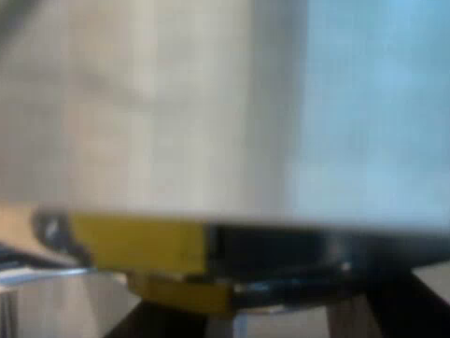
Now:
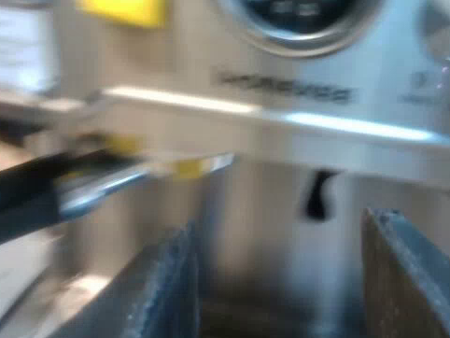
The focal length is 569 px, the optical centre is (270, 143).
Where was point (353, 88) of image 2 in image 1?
out of view
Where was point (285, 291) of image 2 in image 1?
out of view
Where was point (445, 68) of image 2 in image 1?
out of view
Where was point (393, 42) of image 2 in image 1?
out of view
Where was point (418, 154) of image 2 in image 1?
out of view
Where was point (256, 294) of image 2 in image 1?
out of view
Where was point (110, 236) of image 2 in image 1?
out of view
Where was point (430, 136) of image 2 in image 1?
out of view
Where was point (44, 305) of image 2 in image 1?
out of view
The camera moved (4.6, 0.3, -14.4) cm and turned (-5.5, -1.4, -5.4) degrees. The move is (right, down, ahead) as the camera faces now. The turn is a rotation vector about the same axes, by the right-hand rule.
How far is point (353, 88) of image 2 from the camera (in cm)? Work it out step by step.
Same point in image 1: out of view, so can't triangulate
Estimated depth: about 16.6 cm
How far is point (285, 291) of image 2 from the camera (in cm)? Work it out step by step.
Same point in image 1: out of view, so can't triangulate
Estimated depth: about 33.8 cm
